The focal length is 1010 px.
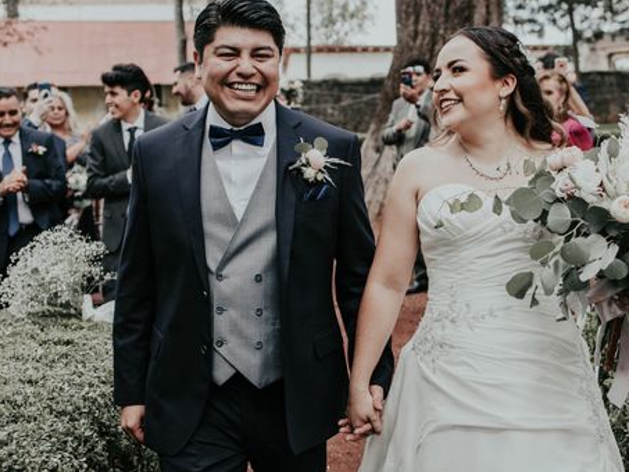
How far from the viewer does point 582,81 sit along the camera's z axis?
28984mm

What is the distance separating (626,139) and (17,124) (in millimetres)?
5456

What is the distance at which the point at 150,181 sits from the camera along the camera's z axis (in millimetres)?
3050

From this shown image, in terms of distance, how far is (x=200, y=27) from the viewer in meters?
3.03

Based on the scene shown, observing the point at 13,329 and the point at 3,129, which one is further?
the point at 3,129

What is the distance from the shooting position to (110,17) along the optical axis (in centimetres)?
4616

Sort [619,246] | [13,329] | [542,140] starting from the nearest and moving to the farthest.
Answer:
[619,246]
[542,140]
[13,329]

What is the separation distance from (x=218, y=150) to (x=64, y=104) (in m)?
7.12

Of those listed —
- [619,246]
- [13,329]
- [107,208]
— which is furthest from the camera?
[107,208]

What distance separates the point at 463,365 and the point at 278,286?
2.14ft

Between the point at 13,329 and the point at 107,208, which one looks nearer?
the point at 13,329

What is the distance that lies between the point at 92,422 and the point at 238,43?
165 centimetres

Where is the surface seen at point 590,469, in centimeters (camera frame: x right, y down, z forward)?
(83, 70, 303)

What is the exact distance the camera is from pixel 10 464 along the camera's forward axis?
3168 millimetres

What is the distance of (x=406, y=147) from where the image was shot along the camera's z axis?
9029 millimetres

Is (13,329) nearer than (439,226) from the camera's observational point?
No

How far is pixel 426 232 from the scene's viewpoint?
3313 millimetres

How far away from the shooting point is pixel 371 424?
321 cm

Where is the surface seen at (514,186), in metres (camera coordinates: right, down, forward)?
(0.66, -0.16, 3.32)

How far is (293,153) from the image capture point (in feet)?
10.2

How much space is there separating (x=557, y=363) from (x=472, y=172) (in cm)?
69

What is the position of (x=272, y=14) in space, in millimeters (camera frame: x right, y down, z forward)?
(-124, -661, 3015)

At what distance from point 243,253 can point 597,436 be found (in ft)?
4.08
